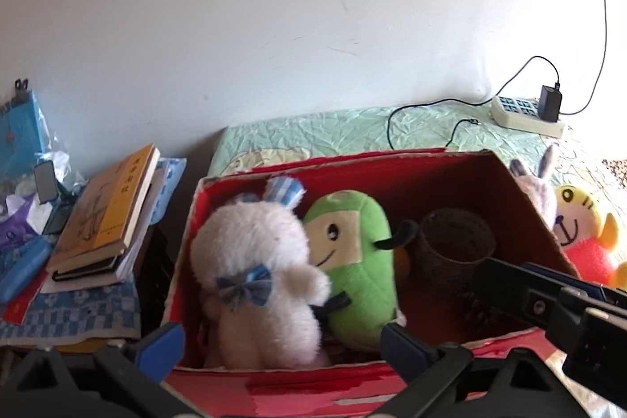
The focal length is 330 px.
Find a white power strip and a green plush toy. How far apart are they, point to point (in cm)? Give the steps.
White power strip: at (511, 112), depth: about 49.2 cm
Green plush toy: at (351, 239), depth: about 23.8 cm
Difference across the image: about 46.0 cm
Depth difference = 49.2 - 23.8 = 25.4 cm
Total distance = sqrt(difference across the image^2 + depth difference^2) = sqrt(46.0^2 + 25.4^2) = 52.5 cm
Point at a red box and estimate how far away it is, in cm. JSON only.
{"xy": [410, 185], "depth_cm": 30.4}
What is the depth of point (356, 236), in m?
0.238
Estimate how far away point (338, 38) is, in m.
0.522
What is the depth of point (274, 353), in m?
0.191
